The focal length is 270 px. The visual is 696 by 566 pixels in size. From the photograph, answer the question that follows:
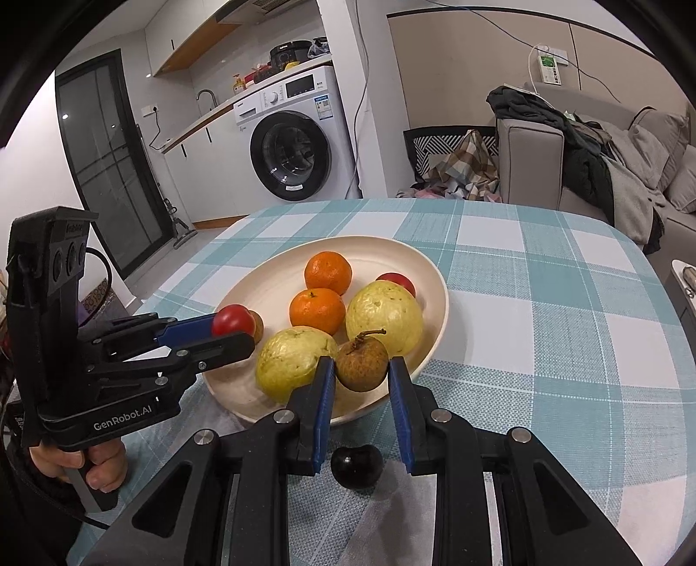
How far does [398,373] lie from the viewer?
103 mm

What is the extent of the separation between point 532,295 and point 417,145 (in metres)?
1.562

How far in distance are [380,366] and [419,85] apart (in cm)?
173.5

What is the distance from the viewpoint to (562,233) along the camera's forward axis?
10.20 inches

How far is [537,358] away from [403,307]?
0.106 m

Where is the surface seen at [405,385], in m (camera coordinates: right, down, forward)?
(0.017, 0.031, 0.094)

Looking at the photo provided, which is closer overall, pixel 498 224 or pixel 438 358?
pixel 438 358

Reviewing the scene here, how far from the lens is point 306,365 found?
0.138 meters

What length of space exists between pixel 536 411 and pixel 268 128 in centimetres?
145.0

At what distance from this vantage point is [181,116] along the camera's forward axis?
5.512 feet

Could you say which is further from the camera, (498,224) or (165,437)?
(498,224)

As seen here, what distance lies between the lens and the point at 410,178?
4.973ft

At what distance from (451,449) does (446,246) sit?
247 millimetres

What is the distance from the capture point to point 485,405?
141mm

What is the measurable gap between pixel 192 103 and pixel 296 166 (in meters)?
1.838

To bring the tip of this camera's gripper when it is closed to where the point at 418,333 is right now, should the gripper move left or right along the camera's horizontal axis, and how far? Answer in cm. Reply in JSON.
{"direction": "right", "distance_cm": 3.4}

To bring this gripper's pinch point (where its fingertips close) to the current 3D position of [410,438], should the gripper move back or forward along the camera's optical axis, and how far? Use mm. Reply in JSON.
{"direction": "back", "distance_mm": 60}

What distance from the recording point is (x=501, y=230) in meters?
0.282

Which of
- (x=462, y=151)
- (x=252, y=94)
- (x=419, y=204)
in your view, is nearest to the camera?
(x=419, y=204)

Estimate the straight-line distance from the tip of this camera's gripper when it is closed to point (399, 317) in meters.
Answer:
0.041

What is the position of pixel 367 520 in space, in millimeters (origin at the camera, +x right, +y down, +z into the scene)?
(4, 114, 104)

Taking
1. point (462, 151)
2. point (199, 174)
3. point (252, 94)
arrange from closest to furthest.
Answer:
point (252, 94) → point (462, 151) → point (199, 174)

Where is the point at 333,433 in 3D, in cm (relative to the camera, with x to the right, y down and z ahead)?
(-1.6, 8.0, 14.7)

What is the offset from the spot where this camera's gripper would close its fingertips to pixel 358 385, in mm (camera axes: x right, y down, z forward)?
(-2, 0, -17)

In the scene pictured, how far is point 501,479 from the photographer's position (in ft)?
0.190

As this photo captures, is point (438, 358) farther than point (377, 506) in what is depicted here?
Yes

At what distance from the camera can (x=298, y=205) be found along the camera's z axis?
1.534ft
